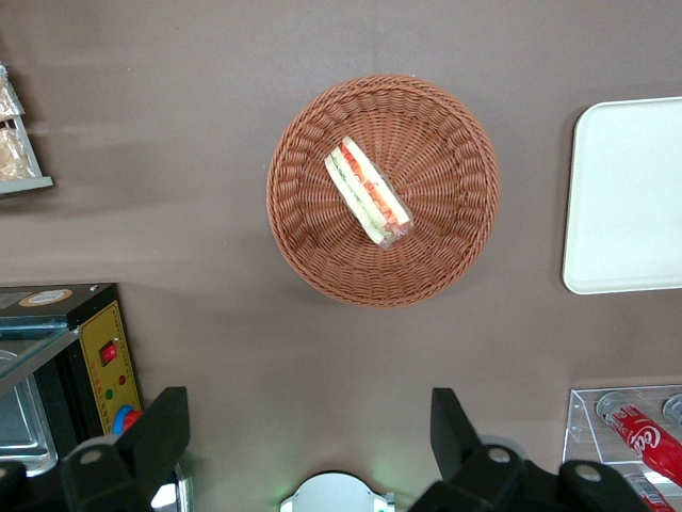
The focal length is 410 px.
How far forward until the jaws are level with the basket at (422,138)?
15.9 inches
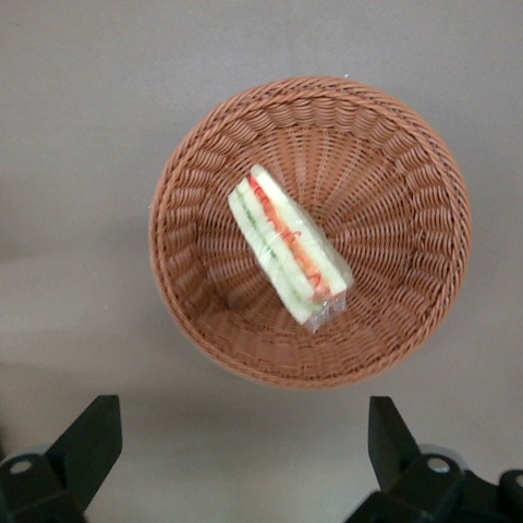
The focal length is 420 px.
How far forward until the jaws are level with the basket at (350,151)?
10.2 inches
